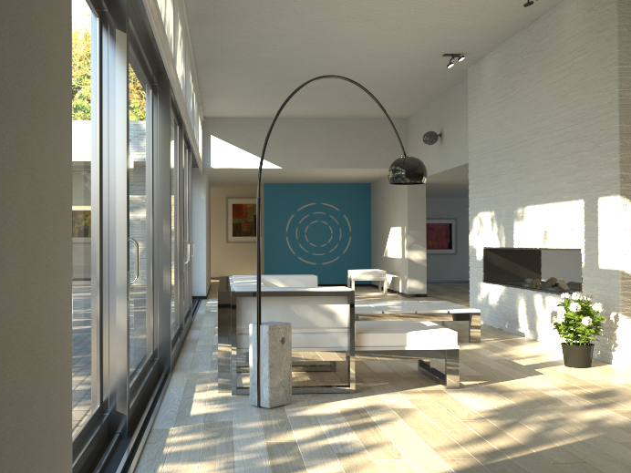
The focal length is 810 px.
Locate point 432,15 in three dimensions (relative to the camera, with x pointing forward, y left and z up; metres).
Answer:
(7.57, -1.09, 2.06)

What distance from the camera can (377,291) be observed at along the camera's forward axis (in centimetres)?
1483

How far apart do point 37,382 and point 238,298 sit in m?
3.42

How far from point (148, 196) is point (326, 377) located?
1.77 metres

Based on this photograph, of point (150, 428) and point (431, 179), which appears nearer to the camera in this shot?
point (150, 428)

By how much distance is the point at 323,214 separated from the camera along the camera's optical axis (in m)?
17.2

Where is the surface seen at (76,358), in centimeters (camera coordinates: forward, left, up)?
(331, 99, -51)

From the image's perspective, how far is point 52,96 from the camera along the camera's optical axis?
182 centimetres

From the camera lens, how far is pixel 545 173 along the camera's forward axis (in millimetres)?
7581

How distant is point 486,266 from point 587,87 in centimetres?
313

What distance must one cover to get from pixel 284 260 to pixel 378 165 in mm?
4062

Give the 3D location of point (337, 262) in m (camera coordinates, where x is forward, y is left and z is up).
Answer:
(17.19, -0.47, -0.54)

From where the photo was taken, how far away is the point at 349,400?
485cm

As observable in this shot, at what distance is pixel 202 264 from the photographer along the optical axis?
13.5 meters

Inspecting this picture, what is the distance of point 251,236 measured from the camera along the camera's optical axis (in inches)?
819

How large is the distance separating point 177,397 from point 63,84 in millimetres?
3277

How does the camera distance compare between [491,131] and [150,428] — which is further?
[491,131]

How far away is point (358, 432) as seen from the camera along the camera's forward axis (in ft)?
13.3

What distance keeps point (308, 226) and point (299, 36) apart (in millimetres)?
9045

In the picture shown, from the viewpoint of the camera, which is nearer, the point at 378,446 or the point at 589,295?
the point at 378,446

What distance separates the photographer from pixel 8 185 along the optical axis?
144cm

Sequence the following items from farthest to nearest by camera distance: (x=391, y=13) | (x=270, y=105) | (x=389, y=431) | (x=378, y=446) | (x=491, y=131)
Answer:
1. (x=270, y=105)
2. (x=491, y=131)
3. (x=391, y=13)
4. (x=389, y=431)
5. (x=378, y=446)

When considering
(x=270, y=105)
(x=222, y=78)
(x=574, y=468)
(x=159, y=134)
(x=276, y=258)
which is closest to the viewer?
(x=574, y=468)
